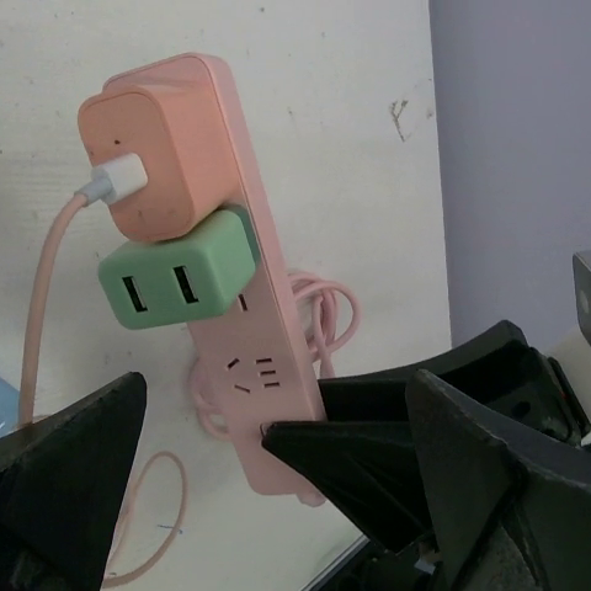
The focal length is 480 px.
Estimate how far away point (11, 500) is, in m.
0.08
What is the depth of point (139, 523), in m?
0.32
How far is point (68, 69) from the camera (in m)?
0.28
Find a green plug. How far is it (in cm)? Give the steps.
Pixel: (190, 277)
Edge pixels: (109, 301), (254, 249)
Span in pixels = sqrt((254 - 109)^2 + (301 - 249)^2) = 154 px
Real span: about 5.2 cm
Depth = focal length * real span / span in pixels = 480 * 5.2 / 154 = 16.2 cm
